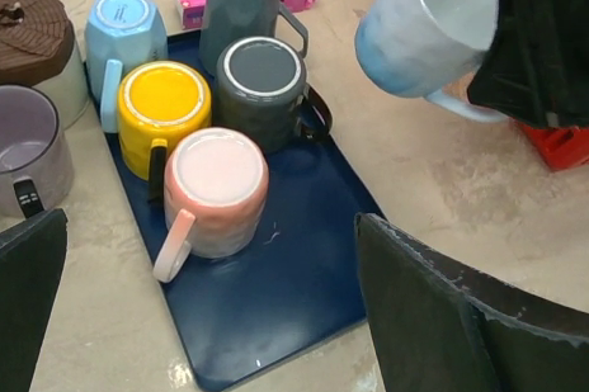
Is the lilac mug located at <4, 136> located left or right of the gripper in the camera view?
left
Tell me which is farther from the gripper's fingertips, the dark grey mug located at <263, 94> or the white mug located at <427, 31>.
the dark grey mug
would moving the gripper left put more distance between it and the yellow mug located at <165, 98>? (yes/no)
no
Is the blue tray located at <255, 307> within 5 in of the gripper's fingertips in a straight line? (yes/no)
no
